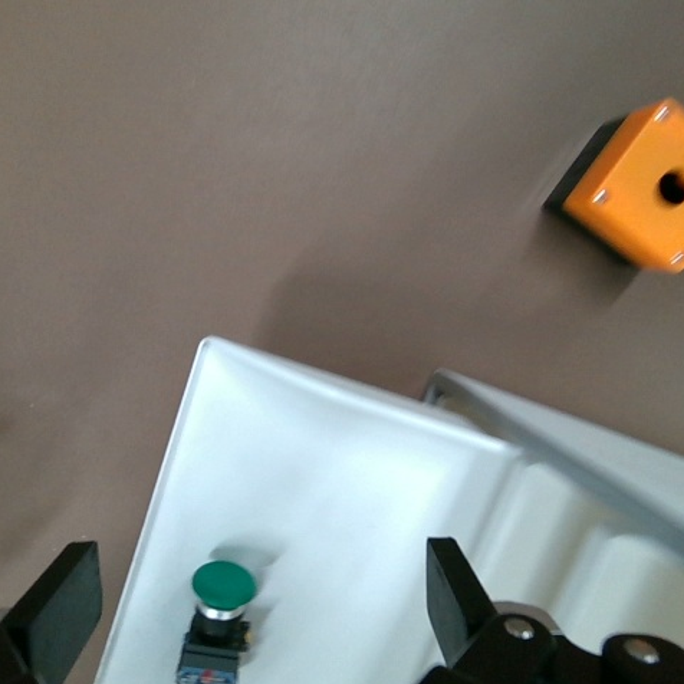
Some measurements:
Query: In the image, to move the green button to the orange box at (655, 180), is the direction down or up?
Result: up
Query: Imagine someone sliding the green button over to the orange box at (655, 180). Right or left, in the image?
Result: right
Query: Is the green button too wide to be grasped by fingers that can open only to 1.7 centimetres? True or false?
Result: true
